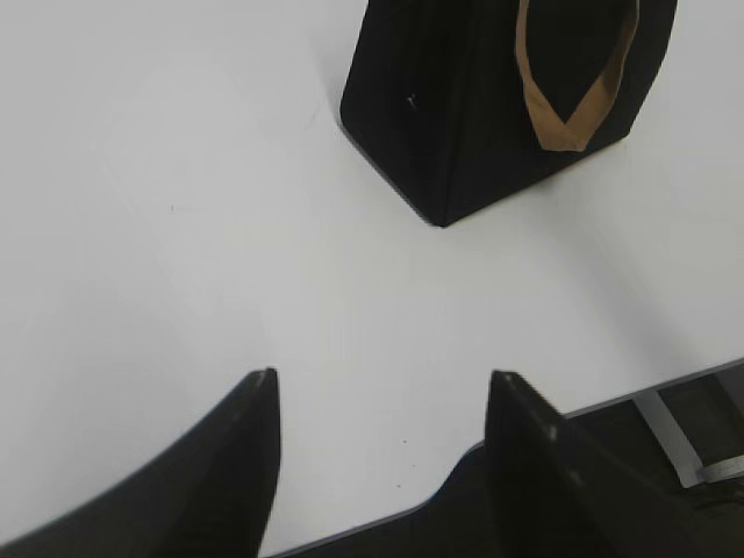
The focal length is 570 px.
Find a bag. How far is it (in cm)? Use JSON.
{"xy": [465, 105], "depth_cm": 39.2}
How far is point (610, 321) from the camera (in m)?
0.425
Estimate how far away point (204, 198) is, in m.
0.450
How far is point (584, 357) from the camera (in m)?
0.403
